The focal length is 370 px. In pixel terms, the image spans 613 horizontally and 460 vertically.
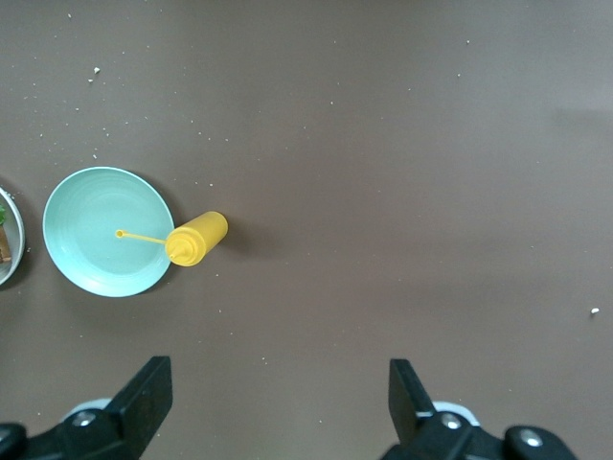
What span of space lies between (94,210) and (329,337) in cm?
41.7

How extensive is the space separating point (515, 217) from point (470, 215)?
0.070 m

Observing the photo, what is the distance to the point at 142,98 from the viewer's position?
535 mm

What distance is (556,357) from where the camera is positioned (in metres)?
0.610

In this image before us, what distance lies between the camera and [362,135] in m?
0.543

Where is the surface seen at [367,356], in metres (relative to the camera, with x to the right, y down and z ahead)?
(0.096, 0.205, 0.611)

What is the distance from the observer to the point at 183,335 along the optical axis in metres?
0.607

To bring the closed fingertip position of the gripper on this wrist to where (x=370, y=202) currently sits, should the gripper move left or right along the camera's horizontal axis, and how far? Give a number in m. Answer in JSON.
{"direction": "right", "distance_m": 0.103}

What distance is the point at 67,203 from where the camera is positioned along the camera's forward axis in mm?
551

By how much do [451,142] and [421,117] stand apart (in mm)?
58

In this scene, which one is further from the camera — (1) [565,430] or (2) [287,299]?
(1) [565,430]

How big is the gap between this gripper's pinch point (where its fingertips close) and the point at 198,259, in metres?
0.293

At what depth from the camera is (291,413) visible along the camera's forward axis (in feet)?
2.077

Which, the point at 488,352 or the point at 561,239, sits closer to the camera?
the point at 561,239

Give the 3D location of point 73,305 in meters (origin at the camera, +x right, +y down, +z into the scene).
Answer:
(-0.384, 0.120, 0.598)

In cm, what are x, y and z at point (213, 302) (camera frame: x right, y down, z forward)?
(-15.4, 11.3, 59.5)

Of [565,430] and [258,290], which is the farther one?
[565,430]

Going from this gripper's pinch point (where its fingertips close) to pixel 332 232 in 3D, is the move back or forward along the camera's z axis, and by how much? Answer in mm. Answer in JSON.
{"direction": "forward", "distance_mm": 407}

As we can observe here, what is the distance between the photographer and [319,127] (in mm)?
541

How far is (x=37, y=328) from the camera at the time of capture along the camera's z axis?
0.606 m

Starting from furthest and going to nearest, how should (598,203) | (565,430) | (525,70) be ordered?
(565,430)
(598,203)
(525,70)

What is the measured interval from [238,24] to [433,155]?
335 mm

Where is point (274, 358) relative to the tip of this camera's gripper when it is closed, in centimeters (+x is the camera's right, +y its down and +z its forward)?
(-4.7, 15.1, 45.0)

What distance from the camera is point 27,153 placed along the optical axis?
551mm

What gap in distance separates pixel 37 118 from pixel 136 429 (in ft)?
1.943

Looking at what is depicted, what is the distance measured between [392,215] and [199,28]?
15.19 inches

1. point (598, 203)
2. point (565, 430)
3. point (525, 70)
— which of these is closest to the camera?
point (525, 70)
